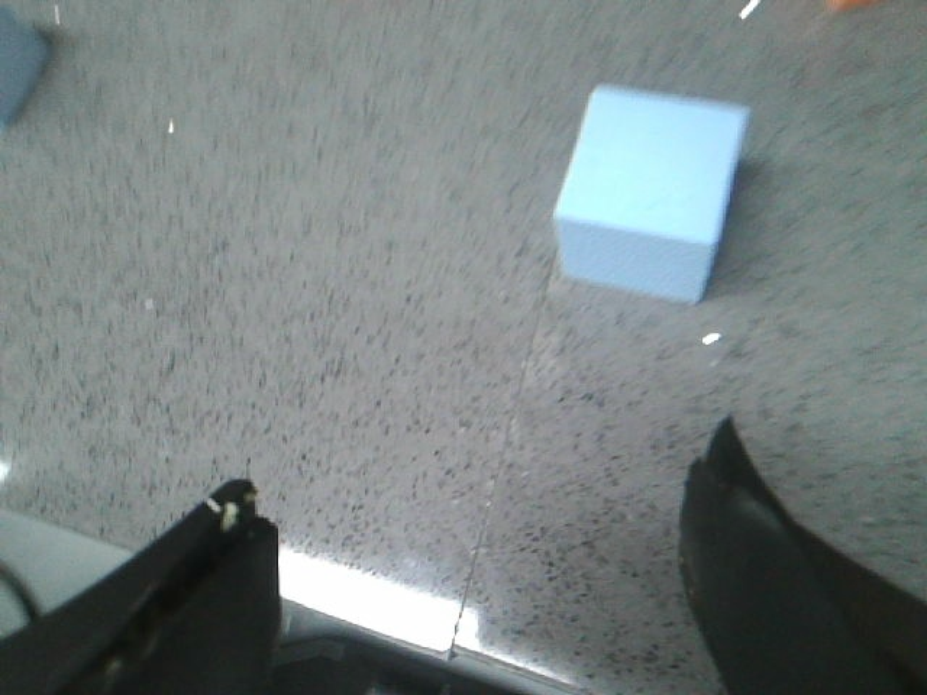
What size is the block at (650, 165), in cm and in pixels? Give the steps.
True size ≈ 8.1 cm
Edge pixels: (622, 288), (667, 96)
Size in pixels = sqrt((667 - 622)^2 + (288 - 96)^2) = 197 px
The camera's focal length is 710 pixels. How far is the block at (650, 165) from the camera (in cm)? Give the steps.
Depth = focal length * true size / size in pixels = 710 * 8.1 / 197 = 29.2 cm
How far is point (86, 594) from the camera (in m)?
0.081
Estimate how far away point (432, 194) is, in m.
0.359
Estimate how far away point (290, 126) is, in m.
0.390
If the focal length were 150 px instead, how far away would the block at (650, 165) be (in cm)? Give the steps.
Depth = focal length * true size / size in pixels = 150 * 8.1 / 197 = 6.2 cm
